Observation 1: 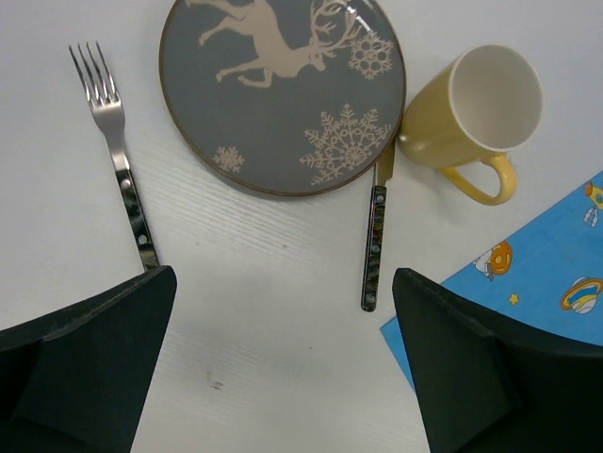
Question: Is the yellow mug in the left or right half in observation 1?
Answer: right

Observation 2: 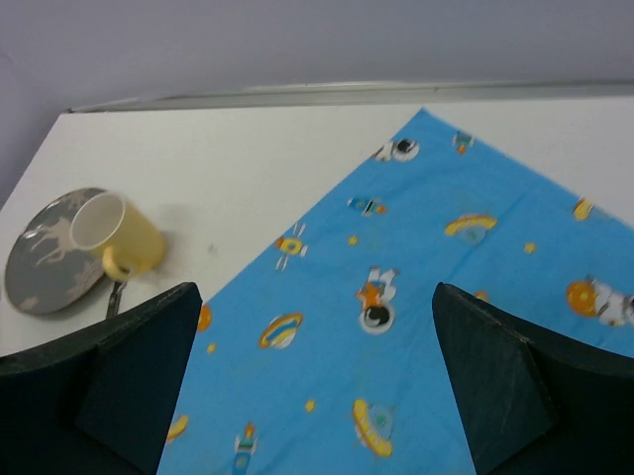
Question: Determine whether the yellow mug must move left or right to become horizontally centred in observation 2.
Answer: right

